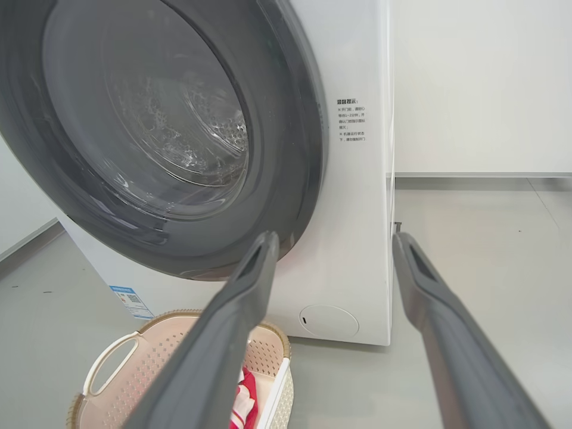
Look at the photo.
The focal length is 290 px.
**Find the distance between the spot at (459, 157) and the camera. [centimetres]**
87.9 centimetres

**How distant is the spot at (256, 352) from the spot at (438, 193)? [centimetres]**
81.9 centimetres

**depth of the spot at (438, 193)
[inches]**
38.3 inches

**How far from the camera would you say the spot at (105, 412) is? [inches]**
17.5 inches

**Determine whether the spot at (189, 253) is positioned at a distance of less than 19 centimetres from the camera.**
no

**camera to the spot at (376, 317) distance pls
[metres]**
0.472 metres

